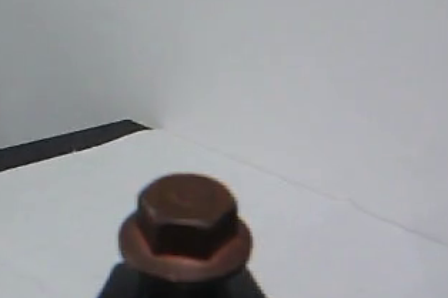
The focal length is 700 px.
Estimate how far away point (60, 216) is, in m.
0.652
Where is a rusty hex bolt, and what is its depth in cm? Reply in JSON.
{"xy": [187, 235], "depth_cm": 9.5}
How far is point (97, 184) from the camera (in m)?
0.731
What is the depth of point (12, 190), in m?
0.689
